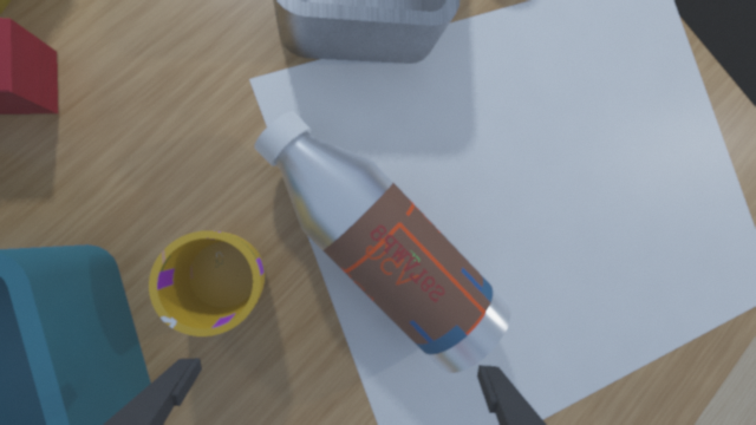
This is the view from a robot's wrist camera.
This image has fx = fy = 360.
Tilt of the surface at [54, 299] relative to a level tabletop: 90°
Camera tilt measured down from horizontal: 79°
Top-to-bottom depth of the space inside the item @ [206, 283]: 0.038 metres
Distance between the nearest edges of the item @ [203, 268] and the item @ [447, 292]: 0.027 metres
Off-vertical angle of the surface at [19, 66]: 0°
